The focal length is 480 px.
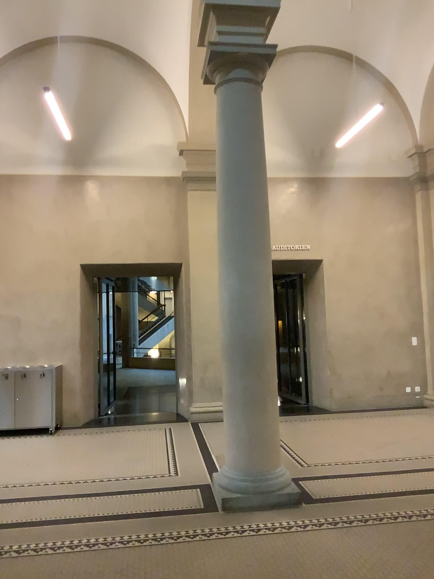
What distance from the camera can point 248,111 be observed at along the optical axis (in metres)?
4.64

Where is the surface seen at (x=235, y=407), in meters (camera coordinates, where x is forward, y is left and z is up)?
(4.42, -0.18, -1.14)

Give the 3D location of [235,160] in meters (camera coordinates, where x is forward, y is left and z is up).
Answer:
(4.57, -0.18, 1.17)

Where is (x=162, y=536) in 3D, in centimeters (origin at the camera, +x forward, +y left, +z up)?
(361, 40, -190)

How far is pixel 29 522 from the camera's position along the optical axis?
381 centimetres

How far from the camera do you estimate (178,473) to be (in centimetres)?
499

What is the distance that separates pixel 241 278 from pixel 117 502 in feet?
7.48

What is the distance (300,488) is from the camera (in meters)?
4.48

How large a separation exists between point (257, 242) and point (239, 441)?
1829mm

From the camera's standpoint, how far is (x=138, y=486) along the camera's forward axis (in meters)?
4.61

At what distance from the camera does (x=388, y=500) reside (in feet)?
13.7

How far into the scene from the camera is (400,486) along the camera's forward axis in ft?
14.6

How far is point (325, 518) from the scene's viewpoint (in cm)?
380

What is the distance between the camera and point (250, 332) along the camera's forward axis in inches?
172
